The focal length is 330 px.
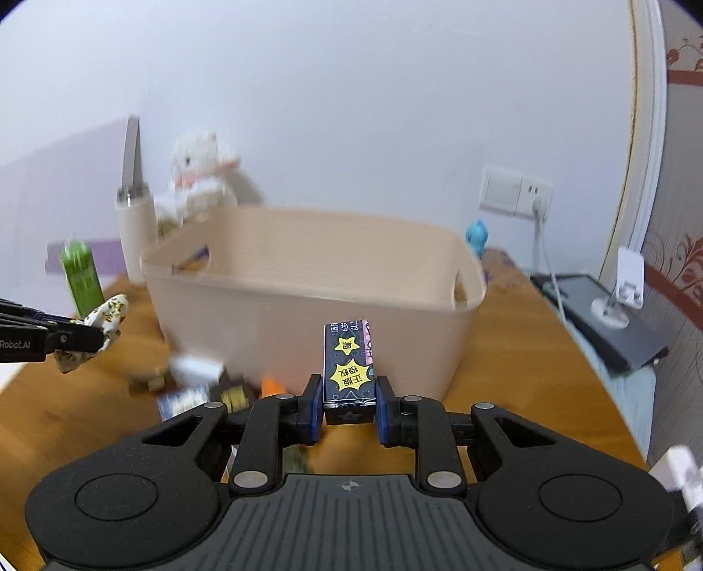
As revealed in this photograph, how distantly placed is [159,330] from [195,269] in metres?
0.177

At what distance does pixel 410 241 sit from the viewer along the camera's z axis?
38.8 centimetres

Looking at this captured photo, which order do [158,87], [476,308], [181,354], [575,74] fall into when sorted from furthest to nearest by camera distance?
[158,87]
[575,74]
[181,354]
[476,308]

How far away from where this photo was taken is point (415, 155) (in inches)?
24.00

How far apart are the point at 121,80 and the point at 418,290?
33.38 inches

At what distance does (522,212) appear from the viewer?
25.35 inches

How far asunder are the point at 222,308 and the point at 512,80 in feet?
2.270

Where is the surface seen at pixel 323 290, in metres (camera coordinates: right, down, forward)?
(-0.037, -0.025, 0.438)

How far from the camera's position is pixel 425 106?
554 millimetres

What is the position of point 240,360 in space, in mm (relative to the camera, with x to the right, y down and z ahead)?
(-93, 44, 263)

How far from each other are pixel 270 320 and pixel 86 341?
13.0 cm

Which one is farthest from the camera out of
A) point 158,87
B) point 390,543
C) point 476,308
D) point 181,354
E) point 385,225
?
point 158,87

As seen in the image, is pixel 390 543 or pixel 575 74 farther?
pixel 575 74

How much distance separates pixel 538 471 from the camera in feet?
0.178

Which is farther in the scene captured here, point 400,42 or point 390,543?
point 400,42

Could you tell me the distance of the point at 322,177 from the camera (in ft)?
2.124

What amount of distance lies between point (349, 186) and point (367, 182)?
1.50 inches

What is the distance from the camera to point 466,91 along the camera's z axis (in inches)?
20.69

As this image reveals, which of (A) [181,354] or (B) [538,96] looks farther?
(B) [538,96]

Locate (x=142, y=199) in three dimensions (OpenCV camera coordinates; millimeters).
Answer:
(-312, -163, 399)

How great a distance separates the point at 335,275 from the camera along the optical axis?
0.427m

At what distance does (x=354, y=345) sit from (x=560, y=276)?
2.357ft

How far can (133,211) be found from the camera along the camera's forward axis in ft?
1.287
